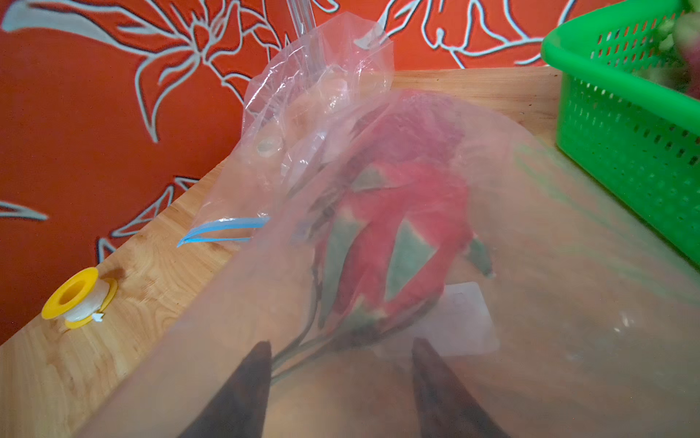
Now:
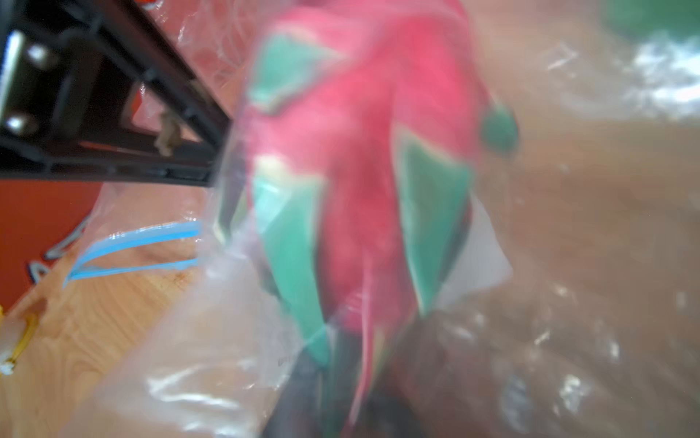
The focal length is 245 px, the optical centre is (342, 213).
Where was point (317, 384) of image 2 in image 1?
moved
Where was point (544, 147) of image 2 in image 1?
[513, 217]
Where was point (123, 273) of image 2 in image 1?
[198, 257]
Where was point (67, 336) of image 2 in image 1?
[153, 298]
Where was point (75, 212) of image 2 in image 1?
[141, 201]
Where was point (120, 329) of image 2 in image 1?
[202, 297]
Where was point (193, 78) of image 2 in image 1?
moved
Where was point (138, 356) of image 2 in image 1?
[222, 316]
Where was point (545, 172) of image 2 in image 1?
[512, 233]
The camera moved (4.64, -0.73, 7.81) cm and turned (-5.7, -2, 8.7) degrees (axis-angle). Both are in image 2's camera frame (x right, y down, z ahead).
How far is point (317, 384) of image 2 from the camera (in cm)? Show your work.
Same point in image 1: it moved, so can't triangulate
Estimated depth ≈ 6.9 cm
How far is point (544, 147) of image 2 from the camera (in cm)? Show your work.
Same point in image 1: (513, 217)
Lens distortion: small
Without the rotation = (513, 217) rotated by (5.7, 2, -8.7) degrees = (524, 165)
Shift in x = 524 - 544 = -20 px
Pixels from centre = 524 - 342 = 182 px
Depth = (focal length * move right - pixels from centre * move ahead) / shift = (245 * 4.64 - 182 * 7.81) / (-20) = (1136.8 - 1421.42) / (-20) = -284.62 / (-20) = 14.2 cm
